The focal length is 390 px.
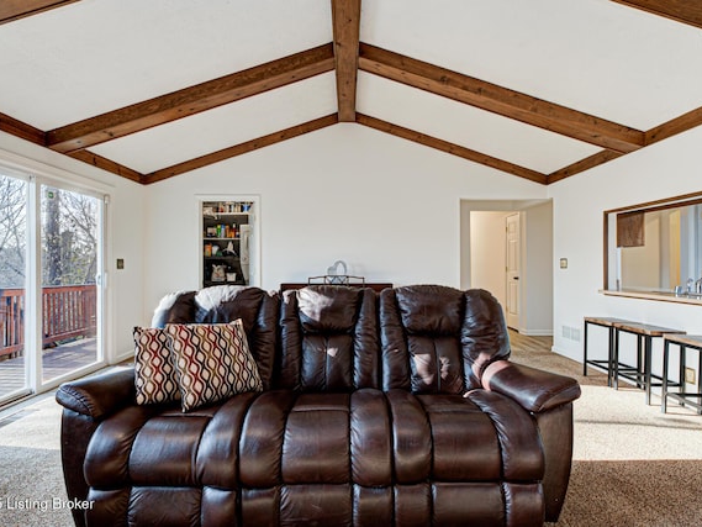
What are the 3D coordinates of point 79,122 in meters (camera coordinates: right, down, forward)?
(-2.52, -1.31, 3.67)

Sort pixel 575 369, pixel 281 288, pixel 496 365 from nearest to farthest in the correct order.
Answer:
pixel 496 365, pixel 575 369, pixel 281 288

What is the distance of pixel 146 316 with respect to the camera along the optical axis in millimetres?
5500

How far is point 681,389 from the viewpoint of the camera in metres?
3.21

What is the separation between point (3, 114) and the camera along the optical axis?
3176 mm

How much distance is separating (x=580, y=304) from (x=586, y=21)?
3400 millimetres

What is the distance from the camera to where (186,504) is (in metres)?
1.62

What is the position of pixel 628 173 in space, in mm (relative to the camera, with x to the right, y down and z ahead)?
(2825, -917, 4012)

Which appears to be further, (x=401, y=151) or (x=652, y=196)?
(x=401, y=151)

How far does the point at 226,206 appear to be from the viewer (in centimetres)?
605

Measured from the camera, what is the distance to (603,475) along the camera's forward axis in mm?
2227

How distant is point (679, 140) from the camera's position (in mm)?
3385

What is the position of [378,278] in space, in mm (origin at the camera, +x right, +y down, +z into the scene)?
(388, 211, 5656)

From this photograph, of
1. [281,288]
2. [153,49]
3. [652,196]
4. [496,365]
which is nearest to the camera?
[496,365]

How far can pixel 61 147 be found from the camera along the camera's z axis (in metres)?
3.76

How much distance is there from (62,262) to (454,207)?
4784mm

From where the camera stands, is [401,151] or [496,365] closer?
[496,365]

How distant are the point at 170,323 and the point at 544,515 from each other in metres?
2.03

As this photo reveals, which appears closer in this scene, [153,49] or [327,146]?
[153,49]

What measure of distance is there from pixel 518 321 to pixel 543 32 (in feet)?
16.9

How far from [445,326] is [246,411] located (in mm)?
1254

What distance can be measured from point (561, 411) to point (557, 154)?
156 inches

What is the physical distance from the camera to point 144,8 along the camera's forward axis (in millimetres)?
2574
